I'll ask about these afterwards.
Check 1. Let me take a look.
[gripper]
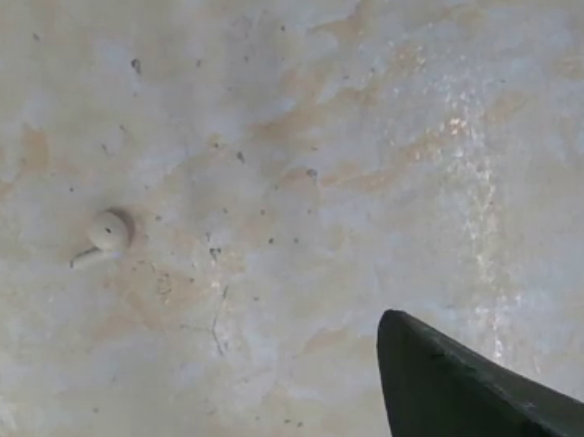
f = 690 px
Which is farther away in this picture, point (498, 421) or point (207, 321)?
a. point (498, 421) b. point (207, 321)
b.
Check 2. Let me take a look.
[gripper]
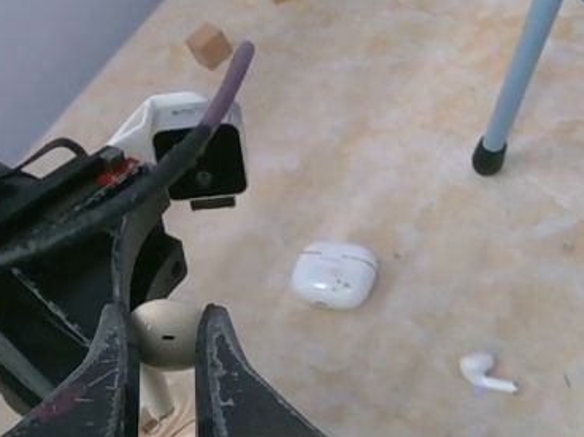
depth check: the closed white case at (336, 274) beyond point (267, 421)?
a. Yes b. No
a.
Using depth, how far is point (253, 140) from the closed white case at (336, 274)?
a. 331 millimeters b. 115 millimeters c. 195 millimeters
c.
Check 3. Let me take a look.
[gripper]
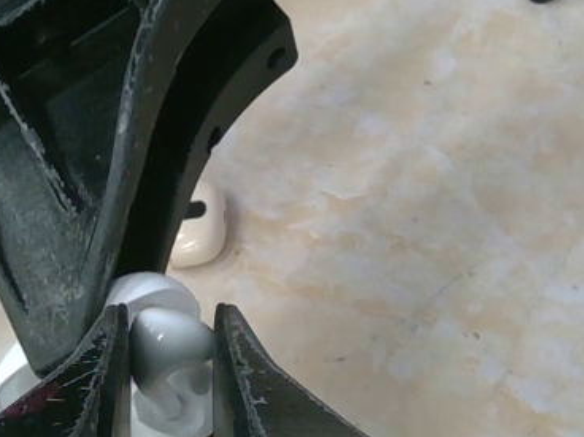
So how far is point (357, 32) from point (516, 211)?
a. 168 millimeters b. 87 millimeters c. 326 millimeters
a.
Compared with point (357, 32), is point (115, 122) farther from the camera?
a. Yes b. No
b.
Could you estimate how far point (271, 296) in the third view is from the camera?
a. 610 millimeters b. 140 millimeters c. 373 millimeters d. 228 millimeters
c.
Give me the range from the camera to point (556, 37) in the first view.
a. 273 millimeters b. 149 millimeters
a.
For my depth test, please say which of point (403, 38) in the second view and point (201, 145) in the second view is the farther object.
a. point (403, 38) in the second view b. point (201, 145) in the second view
a.
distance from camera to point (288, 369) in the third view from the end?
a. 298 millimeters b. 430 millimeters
a.
